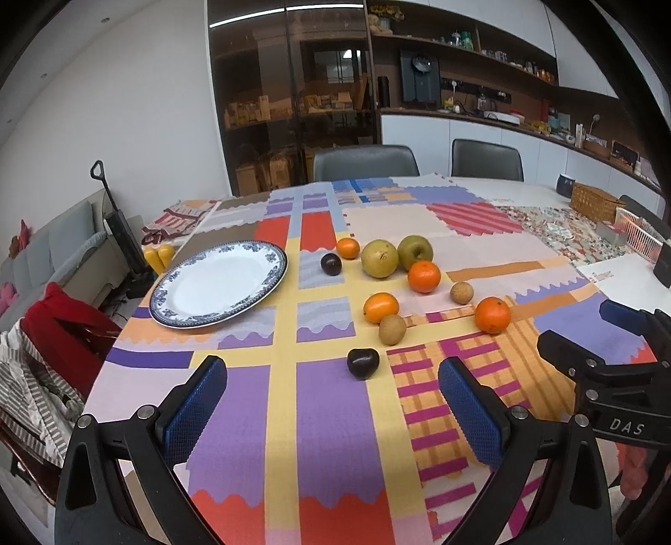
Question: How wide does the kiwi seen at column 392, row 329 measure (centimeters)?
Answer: 2.6

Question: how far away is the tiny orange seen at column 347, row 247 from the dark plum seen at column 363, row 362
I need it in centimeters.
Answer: 19.7

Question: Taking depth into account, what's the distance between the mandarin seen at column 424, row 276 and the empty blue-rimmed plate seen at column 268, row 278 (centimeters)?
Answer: 19.8

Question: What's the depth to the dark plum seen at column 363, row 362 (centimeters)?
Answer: 20.8

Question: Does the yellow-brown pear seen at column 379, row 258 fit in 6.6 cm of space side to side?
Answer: Yes.

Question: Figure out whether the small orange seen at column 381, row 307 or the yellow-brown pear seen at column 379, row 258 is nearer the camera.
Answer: small orange

